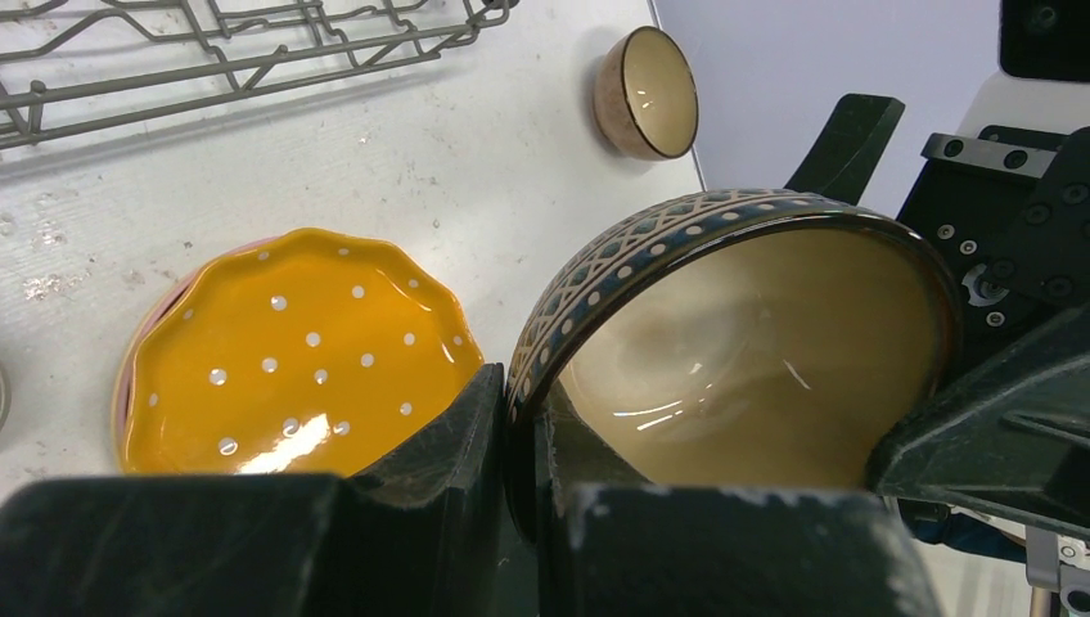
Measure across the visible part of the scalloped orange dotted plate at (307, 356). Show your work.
Actual size ≈ 18.8 cm
Edge pixels: (136, 349), (481, 354)
Size in the image = √((481 - 136)² + (354 - 349)²) = 345 px
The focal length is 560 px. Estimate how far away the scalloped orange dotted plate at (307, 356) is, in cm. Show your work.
Distance = focal length × actual size / size in the image = 560 × 18.8 / 345 = 30.5 cm
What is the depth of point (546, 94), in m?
0.531
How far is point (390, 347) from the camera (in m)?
0.347
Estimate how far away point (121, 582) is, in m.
0.030
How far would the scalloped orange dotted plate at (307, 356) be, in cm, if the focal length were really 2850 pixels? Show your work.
Distance = focal length × actual size / size in the image = 2850 × 18.8 / 345 = 155.3 cm
